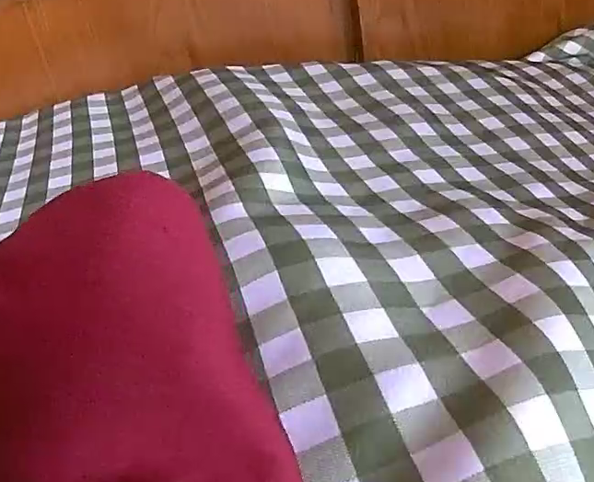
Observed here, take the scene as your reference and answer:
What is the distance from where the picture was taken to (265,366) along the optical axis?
16.4 cm

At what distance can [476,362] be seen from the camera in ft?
0.524

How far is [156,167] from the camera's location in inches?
13.00

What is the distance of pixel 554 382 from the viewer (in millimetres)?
151

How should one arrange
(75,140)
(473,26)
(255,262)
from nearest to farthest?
1. (255,262)
2. (75,140)
3. (473,26)

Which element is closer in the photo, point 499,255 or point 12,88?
point 499,255

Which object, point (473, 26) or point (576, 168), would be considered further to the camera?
point (473, 26)

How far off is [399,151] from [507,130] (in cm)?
9.5

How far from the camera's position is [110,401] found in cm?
9.6

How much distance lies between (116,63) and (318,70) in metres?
0.179

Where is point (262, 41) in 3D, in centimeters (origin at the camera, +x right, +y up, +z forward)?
(-2.3, 18.8, 51.2)

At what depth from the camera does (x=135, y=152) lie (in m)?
0.353

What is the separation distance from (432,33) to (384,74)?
0.161 m

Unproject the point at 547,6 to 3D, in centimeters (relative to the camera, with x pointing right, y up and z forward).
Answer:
(30.2, 27.9, 57.3)

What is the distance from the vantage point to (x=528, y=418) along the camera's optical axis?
139 millimetres

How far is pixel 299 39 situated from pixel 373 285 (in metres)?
0.385

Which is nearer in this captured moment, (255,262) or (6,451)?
(6,451)

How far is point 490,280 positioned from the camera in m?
0.200

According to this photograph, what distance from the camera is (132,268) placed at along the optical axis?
114 mm

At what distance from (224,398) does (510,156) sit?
0.929ft

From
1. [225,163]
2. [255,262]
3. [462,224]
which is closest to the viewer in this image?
[255,262]

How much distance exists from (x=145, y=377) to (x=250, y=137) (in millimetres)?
247

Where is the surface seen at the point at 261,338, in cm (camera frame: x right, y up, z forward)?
(-1.1, -3.0, 17.5)
